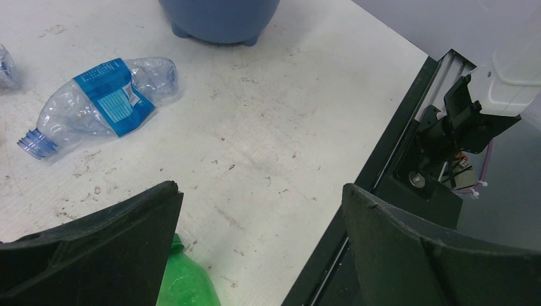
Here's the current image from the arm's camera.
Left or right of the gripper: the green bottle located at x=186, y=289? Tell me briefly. Relative to the end effector, the green bottle located at x=186, y=289 falls on the left.
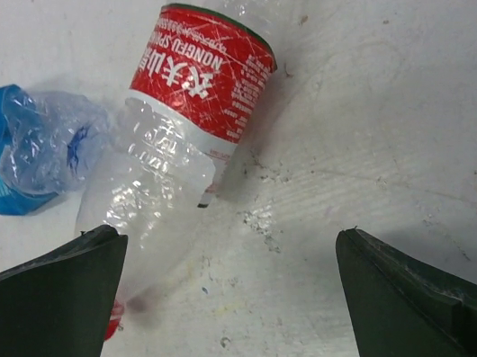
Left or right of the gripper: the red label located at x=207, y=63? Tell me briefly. Relative to the end effector, the red label located at x=207, y=63 falls on the left.
